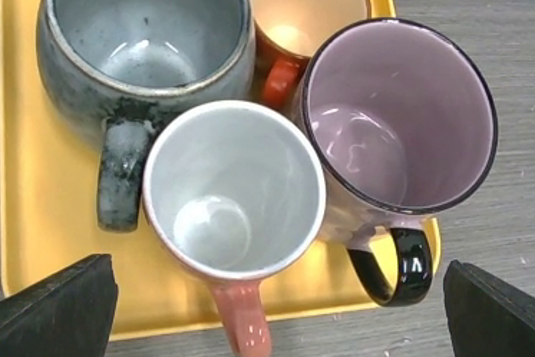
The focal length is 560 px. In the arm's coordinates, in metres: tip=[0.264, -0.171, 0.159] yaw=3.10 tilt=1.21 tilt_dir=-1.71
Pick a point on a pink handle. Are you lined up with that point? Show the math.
Pink handle: pixel (237, 300)
Where the gripper would land, going straight down: (232, 304)
Error right in the picture ~ 0.002 m
Error up in the picture ~ 0.001 m
Picture right, in the arm's axes = (cos(yaw), sin(yaw)) = (cos(3.10), sin(3.10)) = (-0.999, 0.042)
Picture up, in the arm's axes = (-sin(yaw), cos(yaw)) = (-0.042, -0.999)
Move = error right * picture right + error up * picture up = 0.002 * (-0.999, 0.042) + 0.001 * (-0.042, -0.999) = (-0.002, -0.001) m
Target = tip + move = (0.264, -0.171) + (-0.002, -0.001) = (0.262, -0.172) m
Length of the move = sqrt((-0.002)**2 + (-0.001)**2) = 0.002 m
Lined up (within 0.02 m)? 0.002 < 0.02, so yes
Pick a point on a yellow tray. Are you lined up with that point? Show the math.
Yellow tray: pixel (49, 228)
Where the gripper would land, going straight down: (232, 304)
Error right in the picture ~ -0.080 m
Error up in the picture ~ 0.042 m
Picture right, in the arm's axes = (cos(yaw), sin(yaw)) = (cos(3.10), sin(3.10)) = (-0.999, 0.042)
Picture up, in the arm's axes = (-sin(yaw), cos(yaw)) = (-0.042, -0.999)
Move = error right * picture right + error up * picture up = -0.080 * (-0.999, 0.042) + 0.042 * (-0.042, -0.999) = (0.078, -0.045) m
Target = tip + move = (0.264, -0.171) + (0.078, -0.045) = (0.342, -0.216) m
Length of the move = sqrt(0.078**2 + (-0.045)**2) = 0.090 m
Lined up (within 0.02 m)? 0.090 >= 0.02, so no
